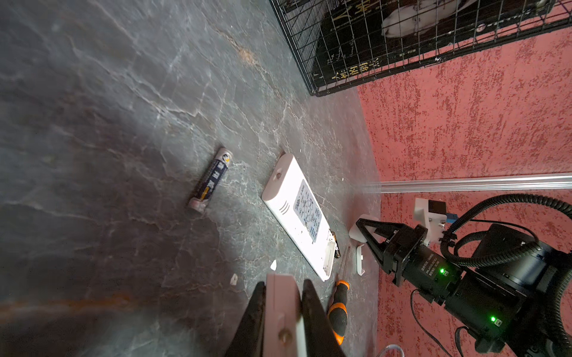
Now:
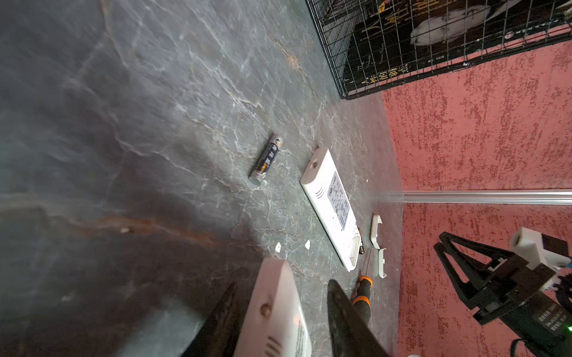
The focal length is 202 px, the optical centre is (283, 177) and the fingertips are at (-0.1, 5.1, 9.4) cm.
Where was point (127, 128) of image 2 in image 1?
out of view
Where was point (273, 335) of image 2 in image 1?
out of view
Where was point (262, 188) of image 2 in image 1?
[209, 215]
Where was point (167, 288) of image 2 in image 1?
out of view
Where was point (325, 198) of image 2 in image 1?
[291, 213]
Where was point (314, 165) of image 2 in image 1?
[278, 176]
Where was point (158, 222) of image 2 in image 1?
[24, 303]
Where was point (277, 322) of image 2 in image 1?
out of view
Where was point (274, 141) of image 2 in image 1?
[220, 157]
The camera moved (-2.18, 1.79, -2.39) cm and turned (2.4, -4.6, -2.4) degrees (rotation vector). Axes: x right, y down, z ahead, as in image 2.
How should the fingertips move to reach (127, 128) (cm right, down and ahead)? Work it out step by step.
In image 1: out of view, so can't triangulate
Depth ≈ 8.7 cm
Right of the camera ≈ -6.8 cm
Down from the camera ≈ -2.0 cm
From the fingertips = (right, down, depth) - fingertips = (-6.8, -2.0, 8.7) - (-0.1, 5.1, 9.4) = (-6.7, -7.1, -0.7) cm
Is that point where the fingertips would close? no
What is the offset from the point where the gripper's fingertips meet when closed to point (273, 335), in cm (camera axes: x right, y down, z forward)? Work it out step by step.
In image 1: out of view, so can't triangulate
Depth ≈ 7.8 cm
Right of the camera ≈ -0.4 cm
Down from the camera ≈ 5.7 cm
From the fingertips = (right, down, depth) - fingertips = (-0.4, 5.7, 7.8) - (-0.1, 5.1, 9.4) = (-0.3, 0.6, -1.6) cm
Is that point where the fingertips would close? yes
